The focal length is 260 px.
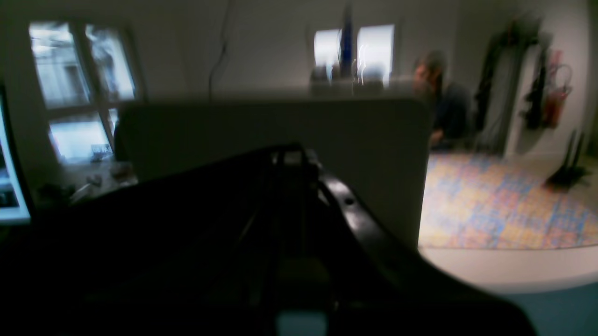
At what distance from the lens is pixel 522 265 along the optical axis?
575 mm

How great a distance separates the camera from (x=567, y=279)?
53.2 cm

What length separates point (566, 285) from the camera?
0.52 metres

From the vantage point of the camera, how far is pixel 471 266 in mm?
581

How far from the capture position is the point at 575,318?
1.492ft

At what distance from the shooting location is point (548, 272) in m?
0.55

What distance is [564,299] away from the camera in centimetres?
49.0

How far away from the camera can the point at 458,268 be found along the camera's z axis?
579 millimetres
